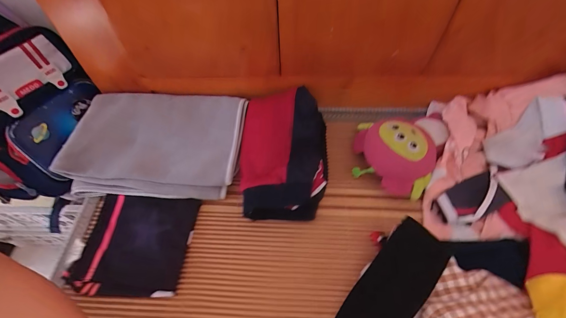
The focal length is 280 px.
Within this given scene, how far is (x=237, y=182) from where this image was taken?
61.1 cm

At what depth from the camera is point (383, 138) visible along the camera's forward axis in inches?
21.67

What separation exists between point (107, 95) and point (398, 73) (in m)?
0.673

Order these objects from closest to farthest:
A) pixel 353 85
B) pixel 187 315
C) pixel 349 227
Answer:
pixel 187 315 → pixel 349 227 → pixel 353 85

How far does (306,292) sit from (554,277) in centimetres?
34.3

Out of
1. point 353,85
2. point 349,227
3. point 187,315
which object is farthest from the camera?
point 353,85

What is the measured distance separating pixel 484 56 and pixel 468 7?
0.148 meters

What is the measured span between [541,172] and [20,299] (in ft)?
2.611

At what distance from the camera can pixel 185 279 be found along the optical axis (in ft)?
1.686

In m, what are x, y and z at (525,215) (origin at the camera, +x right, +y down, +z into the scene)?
(0.451, 0.104, 0.525)

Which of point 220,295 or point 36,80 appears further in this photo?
point 36,80

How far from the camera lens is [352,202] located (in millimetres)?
585

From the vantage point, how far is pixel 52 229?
0.724m

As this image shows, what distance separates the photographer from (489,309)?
372mm

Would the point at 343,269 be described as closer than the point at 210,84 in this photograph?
Yes

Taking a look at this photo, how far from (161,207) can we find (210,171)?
4.82 inches

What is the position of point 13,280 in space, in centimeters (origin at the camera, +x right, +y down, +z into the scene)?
(-23.4, 10.5, 24.5)

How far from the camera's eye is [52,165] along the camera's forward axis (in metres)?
0.561

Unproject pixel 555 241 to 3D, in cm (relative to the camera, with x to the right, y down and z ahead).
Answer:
(47.2, 14.2, 48.9)

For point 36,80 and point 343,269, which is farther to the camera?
point 36,80

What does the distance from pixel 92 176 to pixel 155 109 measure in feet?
0.677

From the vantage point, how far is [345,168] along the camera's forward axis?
61.4 centimetres

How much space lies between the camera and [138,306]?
48.8 cm
